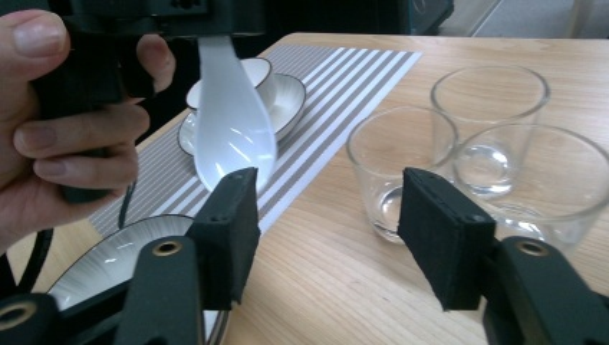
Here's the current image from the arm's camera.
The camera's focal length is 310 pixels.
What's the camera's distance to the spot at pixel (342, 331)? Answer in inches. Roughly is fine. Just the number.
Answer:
8
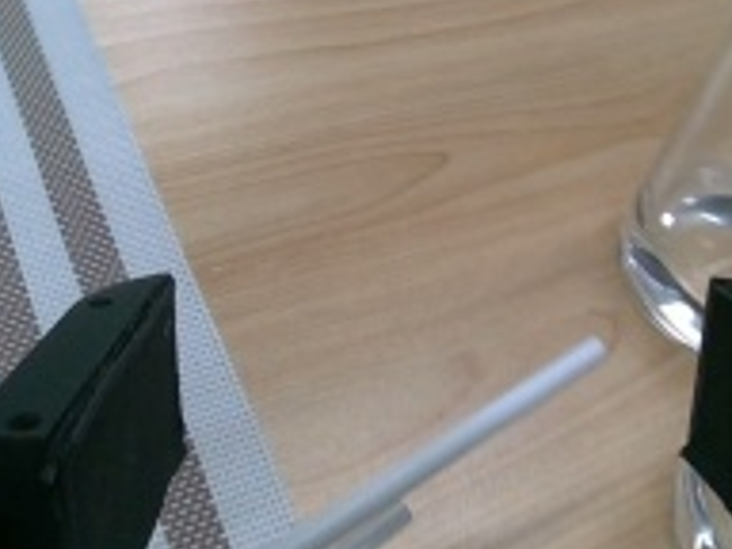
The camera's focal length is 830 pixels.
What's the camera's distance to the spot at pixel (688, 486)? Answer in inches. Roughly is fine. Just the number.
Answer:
7
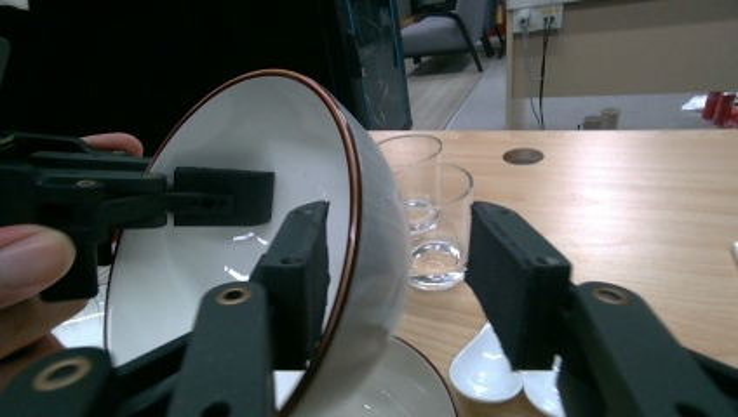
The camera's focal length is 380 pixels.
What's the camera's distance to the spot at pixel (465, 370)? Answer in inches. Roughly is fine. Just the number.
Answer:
9
